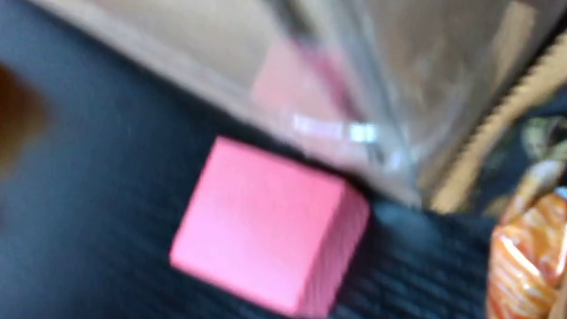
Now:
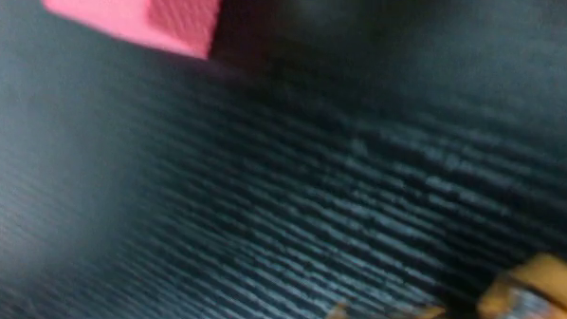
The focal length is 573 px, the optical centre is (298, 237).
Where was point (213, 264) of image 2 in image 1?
out of view
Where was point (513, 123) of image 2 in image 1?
out of view
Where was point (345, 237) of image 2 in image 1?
out of view
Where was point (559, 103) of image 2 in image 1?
out of view
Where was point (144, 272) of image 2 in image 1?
out of view
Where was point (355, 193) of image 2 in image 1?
out of view
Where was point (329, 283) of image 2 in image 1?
out of view
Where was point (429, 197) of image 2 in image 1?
out of view
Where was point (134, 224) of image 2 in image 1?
out of view
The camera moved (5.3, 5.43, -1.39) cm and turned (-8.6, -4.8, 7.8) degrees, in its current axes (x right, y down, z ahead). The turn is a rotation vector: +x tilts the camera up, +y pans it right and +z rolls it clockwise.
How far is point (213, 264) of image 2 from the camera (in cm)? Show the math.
Match in image 1: out of view, so can't triangulate
Estimated depth: about 19.2 cm
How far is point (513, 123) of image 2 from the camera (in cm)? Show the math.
Match in image 1: out of view, so can't triangulate
Estimated depth: about 15.8 cm
